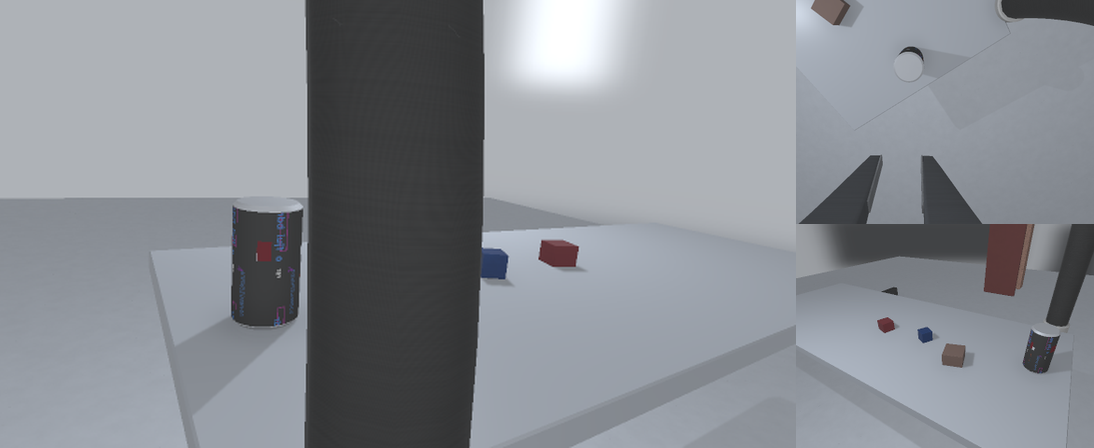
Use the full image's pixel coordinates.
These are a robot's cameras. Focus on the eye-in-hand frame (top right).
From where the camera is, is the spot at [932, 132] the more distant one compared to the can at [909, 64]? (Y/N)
Y

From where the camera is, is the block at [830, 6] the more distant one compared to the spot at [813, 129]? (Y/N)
N

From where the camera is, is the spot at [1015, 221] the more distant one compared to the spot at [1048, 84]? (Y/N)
Y

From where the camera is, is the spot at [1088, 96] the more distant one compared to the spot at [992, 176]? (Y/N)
N

